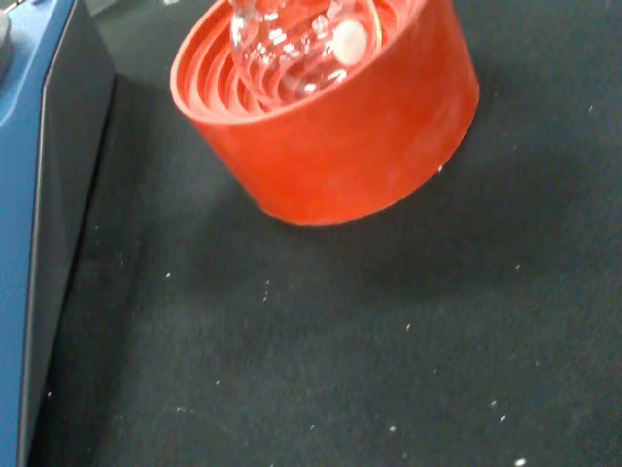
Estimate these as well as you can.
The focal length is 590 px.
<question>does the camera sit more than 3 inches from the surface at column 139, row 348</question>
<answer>yes</answer>
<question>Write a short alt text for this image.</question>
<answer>A round-bottomed glass vessel rests in a red holder on a dark, speckled surface beside a blue device.</answer>
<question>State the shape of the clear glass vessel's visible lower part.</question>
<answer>Its visible lower part is rounded, like a bulb.</answer>
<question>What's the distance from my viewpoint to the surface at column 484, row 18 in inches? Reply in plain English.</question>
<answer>The camera is 9.0 inches from the surface at column 484, row 18.</answer>
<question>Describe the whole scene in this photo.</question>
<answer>A red, ring-shaped holder with a stepped interior sits on a dark surface dotted with small pale specks, and a rounded clear glass vessel rests in it. Along the left edge is part of a blue and dark grey device. The top of the glass vessel is cut off by the edge of the photo.</answer>
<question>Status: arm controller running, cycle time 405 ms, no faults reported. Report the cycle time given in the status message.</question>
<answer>405 ms</answer>
